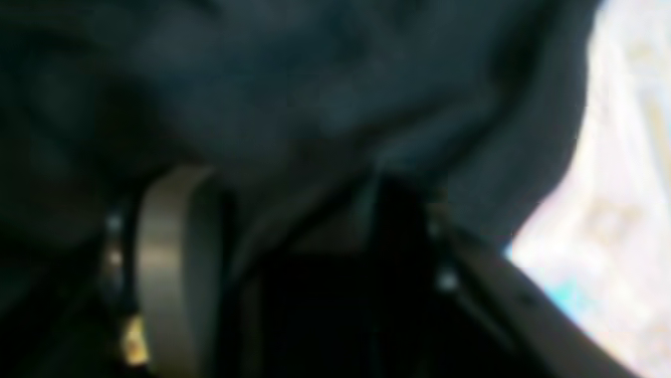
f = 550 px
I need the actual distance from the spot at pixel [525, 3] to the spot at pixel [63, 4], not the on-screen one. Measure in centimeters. 10.0 cm
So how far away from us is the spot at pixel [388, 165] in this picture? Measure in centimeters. 12.2 cm
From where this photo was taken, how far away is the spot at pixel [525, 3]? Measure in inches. 5.2 in
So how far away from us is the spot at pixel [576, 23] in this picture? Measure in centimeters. 13.5 cm
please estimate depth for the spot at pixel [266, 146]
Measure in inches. 4.7 in
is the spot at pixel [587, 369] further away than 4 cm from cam yes
